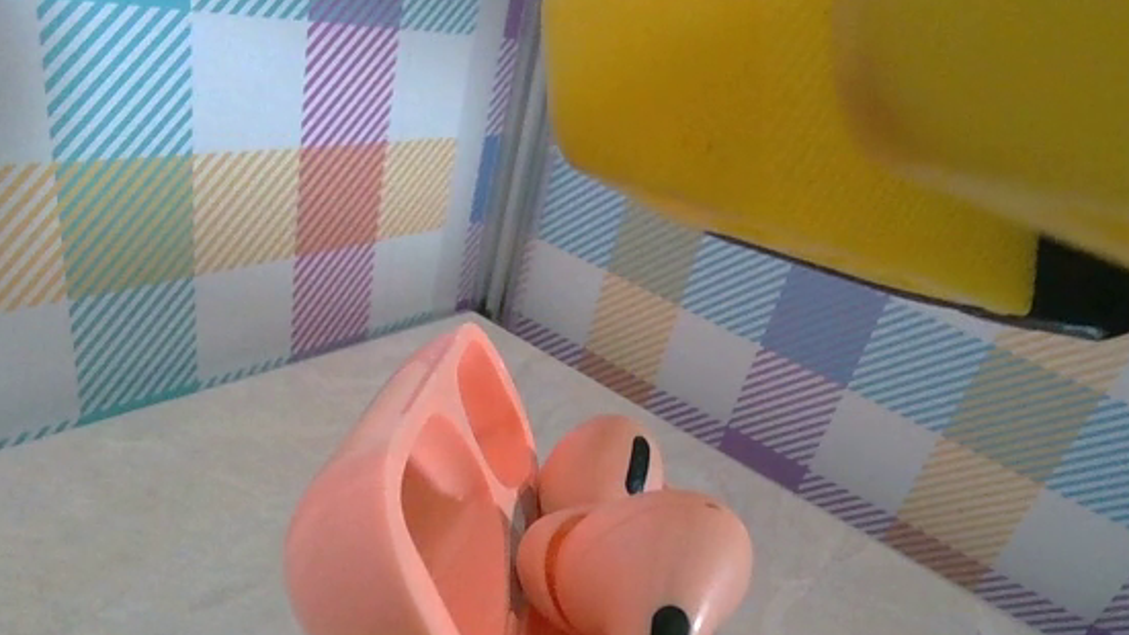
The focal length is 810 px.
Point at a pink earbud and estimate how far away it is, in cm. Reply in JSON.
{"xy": [640, 574], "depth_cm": 7.1}
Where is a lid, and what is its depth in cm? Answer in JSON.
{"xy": [367, 539], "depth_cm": 6.1}
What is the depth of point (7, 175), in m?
0.447
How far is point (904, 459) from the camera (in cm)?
70.3
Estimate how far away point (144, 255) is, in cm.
53.8
